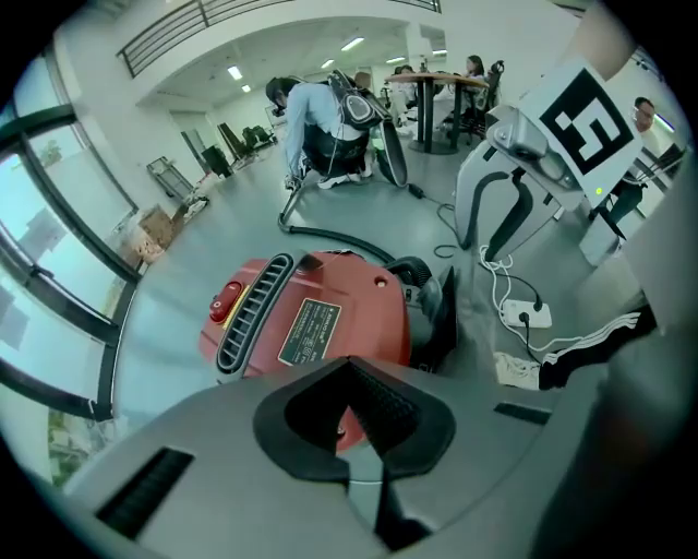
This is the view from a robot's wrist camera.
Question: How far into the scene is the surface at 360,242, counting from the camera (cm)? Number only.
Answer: 73

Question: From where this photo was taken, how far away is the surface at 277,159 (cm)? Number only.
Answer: 222

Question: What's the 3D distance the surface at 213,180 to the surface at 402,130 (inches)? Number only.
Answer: 156

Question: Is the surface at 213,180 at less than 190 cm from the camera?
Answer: No.

